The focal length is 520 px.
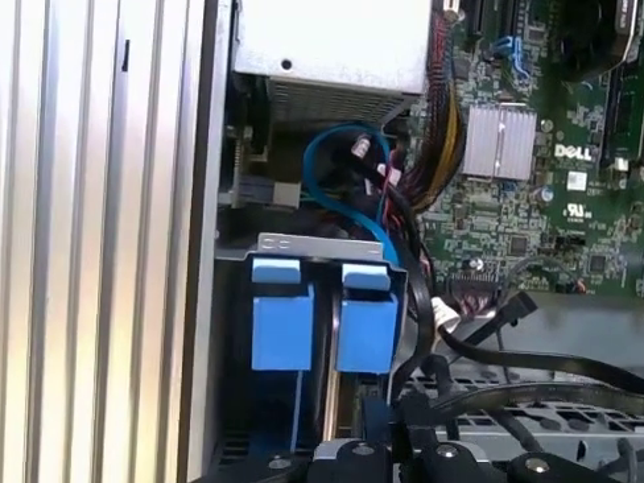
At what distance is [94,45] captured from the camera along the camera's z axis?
1.036 ft

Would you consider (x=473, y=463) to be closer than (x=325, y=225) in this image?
Yes

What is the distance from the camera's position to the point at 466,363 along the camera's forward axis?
0.34m

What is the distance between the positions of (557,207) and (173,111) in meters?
0.25

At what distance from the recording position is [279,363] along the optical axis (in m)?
0.18

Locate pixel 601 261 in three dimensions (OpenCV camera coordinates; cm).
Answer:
(18.5, 1.3, 33.4)

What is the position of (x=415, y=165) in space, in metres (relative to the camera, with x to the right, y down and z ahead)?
(0.046, -0.038, 0.258)

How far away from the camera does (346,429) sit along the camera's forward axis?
0.632 ft

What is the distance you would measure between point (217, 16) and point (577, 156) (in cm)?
25.7

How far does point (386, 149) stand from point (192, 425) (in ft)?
0.45

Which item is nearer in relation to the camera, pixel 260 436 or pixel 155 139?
pixel 260 436

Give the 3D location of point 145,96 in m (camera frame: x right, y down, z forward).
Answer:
(-0.105, -0.087, 0.321)

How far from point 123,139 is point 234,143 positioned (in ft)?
0.53

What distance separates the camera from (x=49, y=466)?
330mm

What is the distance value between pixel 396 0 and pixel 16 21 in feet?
0.82

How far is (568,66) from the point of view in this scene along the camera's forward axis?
288mm

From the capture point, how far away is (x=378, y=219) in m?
0.24

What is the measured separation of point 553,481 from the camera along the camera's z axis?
103 mm

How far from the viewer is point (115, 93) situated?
0.32 meters

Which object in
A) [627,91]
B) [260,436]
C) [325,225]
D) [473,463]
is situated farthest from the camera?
[627,91]

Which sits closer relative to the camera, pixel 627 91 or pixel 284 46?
pixel 284 46

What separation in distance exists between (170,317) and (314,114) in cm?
17.6

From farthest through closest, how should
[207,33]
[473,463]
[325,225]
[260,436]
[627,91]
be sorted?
[627,91]
[260,436]
[325,225]
[207,33]
[473,463]
